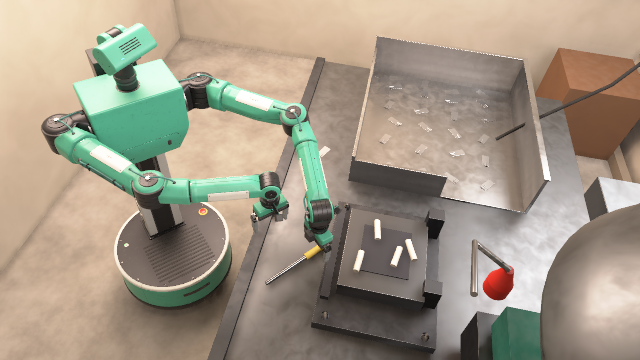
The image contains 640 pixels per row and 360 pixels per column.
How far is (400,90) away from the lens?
248.5 cm

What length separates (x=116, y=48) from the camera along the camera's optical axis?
1.408 m

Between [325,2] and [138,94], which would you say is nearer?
[138,94]

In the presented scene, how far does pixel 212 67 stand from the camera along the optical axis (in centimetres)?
383.9

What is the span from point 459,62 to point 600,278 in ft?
6.322

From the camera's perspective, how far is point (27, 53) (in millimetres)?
2376

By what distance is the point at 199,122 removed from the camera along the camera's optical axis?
11.092 feet

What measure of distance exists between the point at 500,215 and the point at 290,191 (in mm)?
904

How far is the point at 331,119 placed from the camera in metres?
2.309

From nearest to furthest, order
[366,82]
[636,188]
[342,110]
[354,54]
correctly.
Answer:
1. [636,188]
2. [342,110]
3. [366,82]
4. [354,54]

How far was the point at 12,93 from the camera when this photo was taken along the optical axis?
2.328 m

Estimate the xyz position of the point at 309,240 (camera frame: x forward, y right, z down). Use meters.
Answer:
(1.550, -0.035, 0.204)

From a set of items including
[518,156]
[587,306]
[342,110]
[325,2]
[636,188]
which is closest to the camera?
[587,306]

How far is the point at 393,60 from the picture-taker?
2.519 meters

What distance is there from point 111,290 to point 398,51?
6.564ft

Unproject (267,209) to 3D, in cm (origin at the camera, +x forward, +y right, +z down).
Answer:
(155.6, -17.7, 10.0)

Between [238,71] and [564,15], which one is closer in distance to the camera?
[564,15]

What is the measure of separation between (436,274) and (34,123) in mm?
2254

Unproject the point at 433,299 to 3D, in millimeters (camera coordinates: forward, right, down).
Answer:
(1558, 384, 405)

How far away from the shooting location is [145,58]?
11.715 feet

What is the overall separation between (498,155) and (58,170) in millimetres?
2513

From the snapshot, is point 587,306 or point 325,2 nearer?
point 587,306

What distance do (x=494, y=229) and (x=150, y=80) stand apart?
4.805ft
